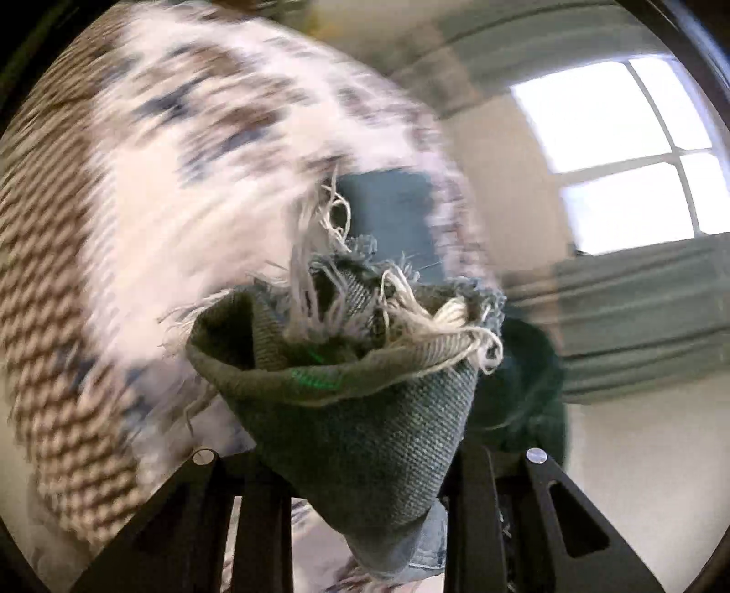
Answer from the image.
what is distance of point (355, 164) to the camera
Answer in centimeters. Estimated at 67.5 cm.
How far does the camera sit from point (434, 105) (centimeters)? The camera is 149.0 cm from point (434, 105).
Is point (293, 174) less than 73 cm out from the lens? yes
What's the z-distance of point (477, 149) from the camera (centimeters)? 147.7 cm or so.
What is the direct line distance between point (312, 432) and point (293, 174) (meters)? Close to 0.533 m.
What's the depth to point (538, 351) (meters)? Point (538, 351) sits about 0.742 m away.
